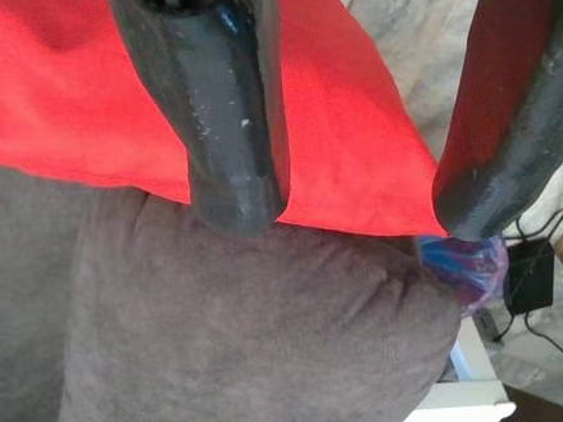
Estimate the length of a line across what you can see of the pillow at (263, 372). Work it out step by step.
True span ≈ 26.7 cm
Edge pixels: (67, 352), (428, 389)
Span in pixels = √((428 - 67)² + (389 - 352)²) = 363 px
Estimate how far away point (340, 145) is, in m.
0.268
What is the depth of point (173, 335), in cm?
30.5
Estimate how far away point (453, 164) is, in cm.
9.4
